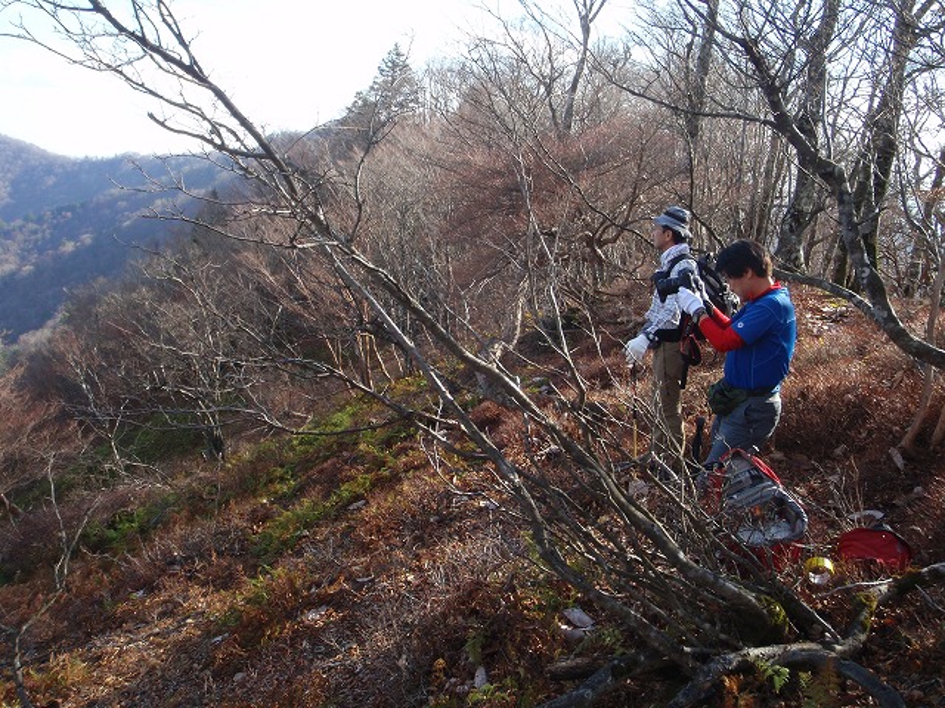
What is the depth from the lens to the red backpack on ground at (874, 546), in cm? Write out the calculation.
Edges: (838, 540), (912, 552)
Actual size parallel to the image plane ≈ 37.3 cm
Size in pixels = √((912 - 838)² + (552 - 540)²) = 75 px
Focal length ≈ 590 px
Depth = focal length · actual size / size in pixels = 590 · 37.3 / 75 = 293.4 cm
